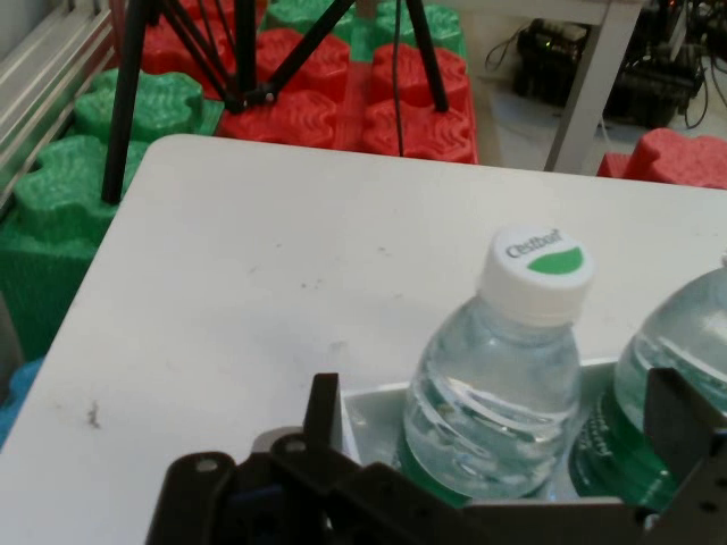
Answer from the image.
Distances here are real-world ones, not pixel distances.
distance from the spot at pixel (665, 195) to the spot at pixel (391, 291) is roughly 28 cm
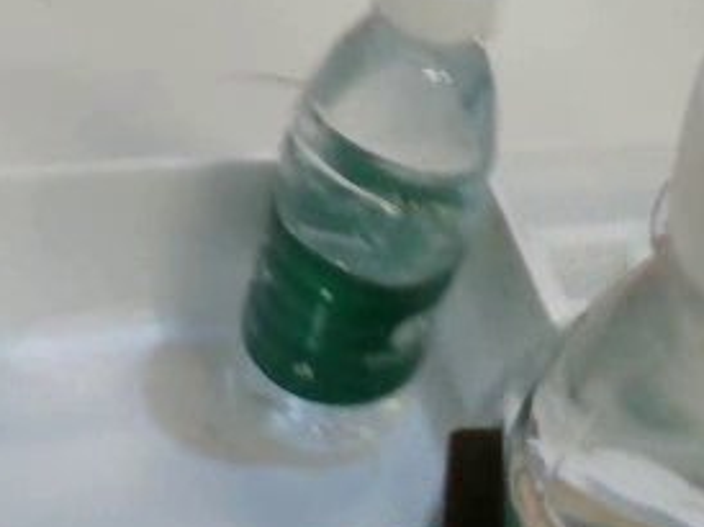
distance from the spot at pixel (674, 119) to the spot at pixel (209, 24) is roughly 20 cm
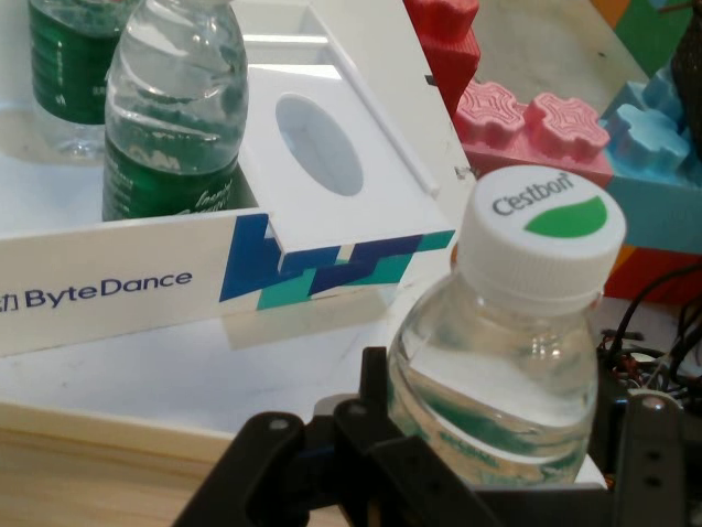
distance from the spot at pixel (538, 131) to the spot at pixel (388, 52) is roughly 49 cm
